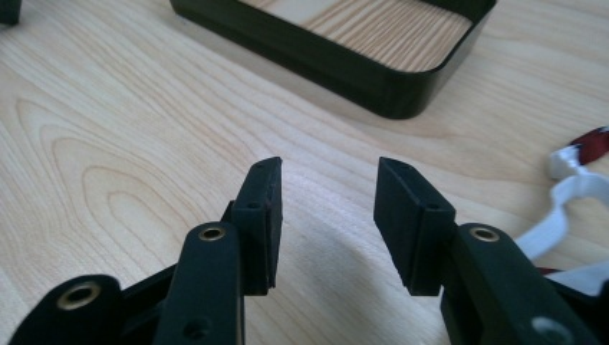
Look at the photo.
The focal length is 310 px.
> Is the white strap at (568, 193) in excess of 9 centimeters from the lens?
yes
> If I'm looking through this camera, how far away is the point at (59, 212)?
13.7 centimeters
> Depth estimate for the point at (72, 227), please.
13.3 centimeters
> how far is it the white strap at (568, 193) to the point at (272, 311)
13.5 centimeters
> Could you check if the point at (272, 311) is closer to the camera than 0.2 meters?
yes
